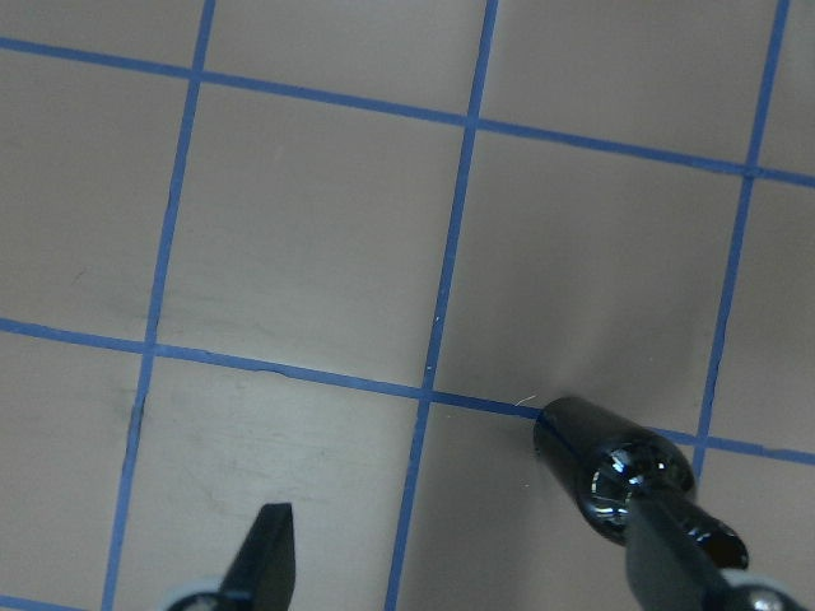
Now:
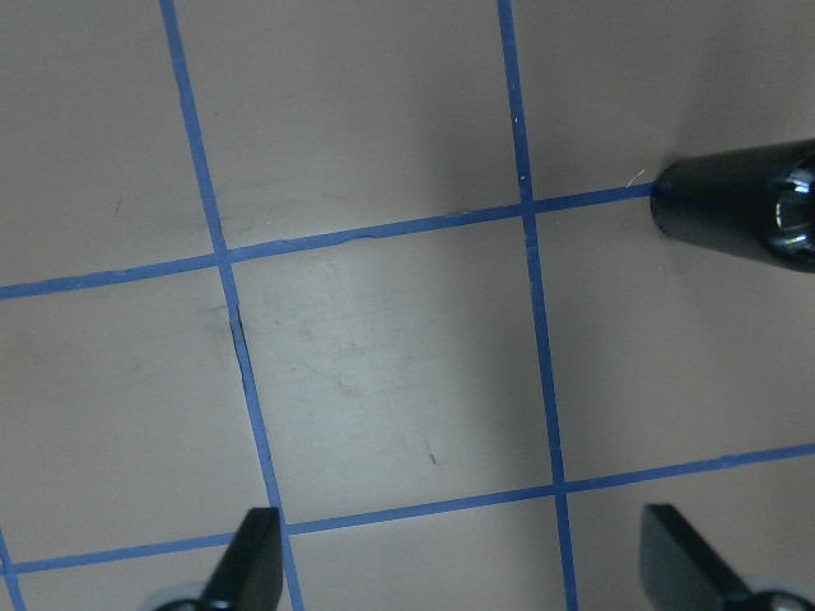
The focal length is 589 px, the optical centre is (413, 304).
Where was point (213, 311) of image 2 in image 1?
[122, 391]
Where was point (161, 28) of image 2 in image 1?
[172, 150]
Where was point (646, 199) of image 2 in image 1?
[531, 421]
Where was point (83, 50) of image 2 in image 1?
[103, 145]
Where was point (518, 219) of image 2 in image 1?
[415, 401]
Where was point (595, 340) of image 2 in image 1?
[451, 532]
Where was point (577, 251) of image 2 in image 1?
[458, 446]
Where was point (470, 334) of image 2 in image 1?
[342, 489]
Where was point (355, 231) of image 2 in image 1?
[272, 364]
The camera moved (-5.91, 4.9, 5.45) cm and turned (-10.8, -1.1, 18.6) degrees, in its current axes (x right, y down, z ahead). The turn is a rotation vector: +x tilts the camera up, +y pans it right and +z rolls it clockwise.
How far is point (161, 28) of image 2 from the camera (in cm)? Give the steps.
Same point in image 1: (172, 150)
Lens distortion: small
Corrected for the turn = (172, 150) rotated by (10.8, 1.1, -18.6) degrees = (115, 118)
Parallax in y = 118 - 28 = 90 px
Pixels from centre = 118 - 304 = -186 px
Depth = (focal length * move down - pixels from centre * move ahead) / parallax = (589 * 4.9 - (-186) * 5.45) / 90 = (2886.1 - (-1013.7)) / 90 = 3899.8 / 90 = 43.3 cm
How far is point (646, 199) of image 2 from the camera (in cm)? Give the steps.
Same point in image 1: (531, 421)
Lens distortion: small
Corrected for the turn = (531, 421) rotated by (10.8, 1.1, -18.6) degrees = (554, 266)
Parallax in x = 554 - 646 = -92 px
Pixels from centre = 554 - 413 = 141 px
Depth = (focal length * move right - pixels from centre * move ahead) / parallax = (589 * (-5.91) - 141 * 5.45) / (-92) = (-3480.99 - 768.45) / (-92) = -4249.44 / (-92) = 46.2 cm
